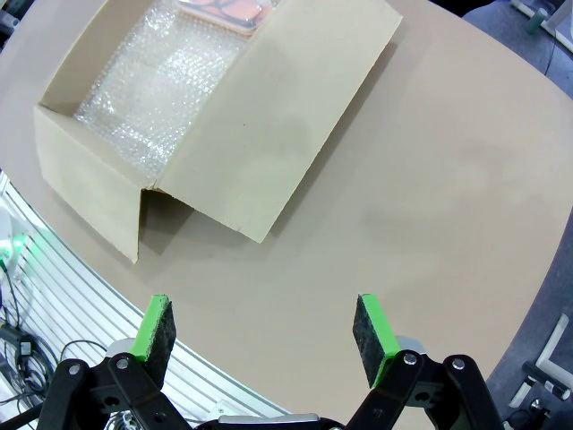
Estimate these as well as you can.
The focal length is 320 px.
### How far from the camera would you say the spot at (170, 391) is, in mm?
396 mm.

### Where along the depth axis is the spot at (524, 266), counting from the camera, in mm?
337 mm.

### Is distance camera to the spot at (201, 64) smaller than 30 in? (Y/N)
Y.

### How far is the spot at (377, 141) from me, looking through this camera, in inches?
14.5 in.

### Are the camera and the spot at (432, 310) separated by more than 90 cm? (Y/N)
N.

